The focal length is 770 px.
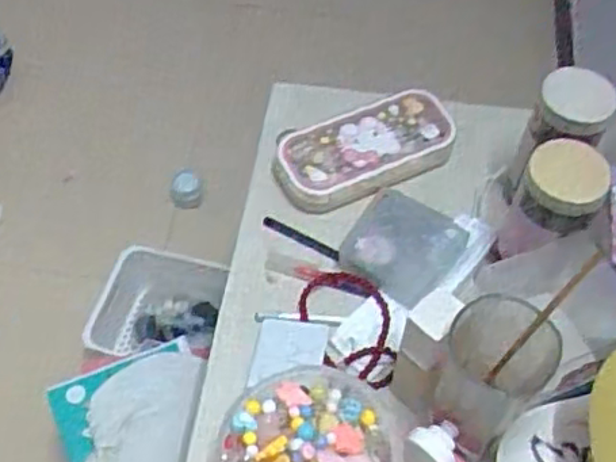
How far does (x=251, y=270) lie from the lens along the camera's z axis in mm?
662

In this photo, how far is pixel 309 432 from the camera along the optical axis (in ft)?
1.490

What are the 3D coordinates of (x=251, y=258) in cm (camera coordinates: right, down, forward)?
(-4.9, 2.3, 66.8)

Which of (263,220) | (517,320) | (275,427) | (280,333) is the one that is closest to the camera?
(275,427)

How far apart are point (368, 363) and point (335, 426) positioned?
0.155m

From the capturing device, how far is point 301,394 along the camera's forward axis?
485mm

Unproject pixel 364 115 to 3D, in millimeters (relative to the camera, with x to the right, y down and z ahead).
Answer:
(54, -110, 740)

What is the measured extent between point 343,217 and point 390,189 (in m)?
0.055

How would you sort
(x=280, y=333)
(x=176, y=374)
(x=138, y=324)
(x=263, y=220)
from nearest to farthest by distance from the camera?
1. (x=280, y=333)
2. (x=263, y=220)
3. (x=176, y=374)
4. (x=138, y=324)

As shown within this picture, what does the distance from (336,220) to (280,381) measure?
0.243 metres

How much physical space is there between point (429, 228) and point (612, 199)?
0.486 feet

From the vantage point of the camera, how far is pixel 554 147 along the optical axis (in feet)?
1.910

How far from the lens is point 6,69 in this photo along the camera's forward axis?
173.5 cm

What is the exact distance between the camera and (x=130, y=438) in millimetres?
1075

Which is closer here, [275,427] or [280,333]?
[275,427]

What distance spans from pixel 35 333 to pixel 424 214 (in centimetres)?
111.0

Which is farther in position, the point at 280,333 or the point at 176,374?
the point at 176,374

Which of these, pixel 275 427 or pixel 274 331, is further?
pixel 274 331

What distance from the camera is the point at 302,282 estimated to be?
65.9cm

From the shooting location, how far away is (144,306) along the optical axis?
142.1 cm

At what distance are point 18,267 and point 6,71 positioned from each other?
46.9 centimetres

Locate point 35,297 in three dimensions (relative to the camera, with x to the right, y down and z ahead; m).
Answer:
(-0.545, 0.133, 1.552)

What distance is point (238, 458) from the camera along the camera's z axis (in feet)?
1.480
